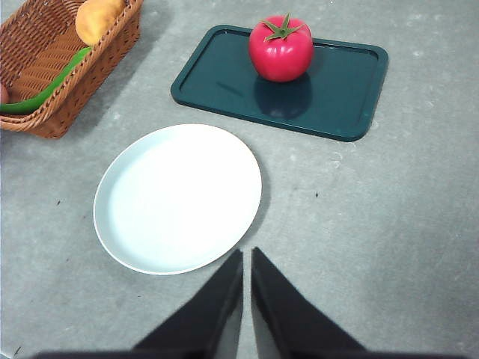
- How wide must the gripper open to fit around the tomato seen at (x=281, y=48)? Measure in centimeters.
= 7.8
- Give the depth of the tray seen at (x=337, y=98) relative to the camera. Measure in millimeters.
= 423
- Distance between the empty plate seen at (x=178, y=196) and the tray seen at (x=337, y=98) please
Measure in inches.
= 9.0
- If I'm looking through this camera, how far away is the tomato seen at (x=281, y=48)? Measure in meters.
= 0.398
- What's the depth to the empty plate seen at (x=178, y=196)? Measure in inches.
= 15.0
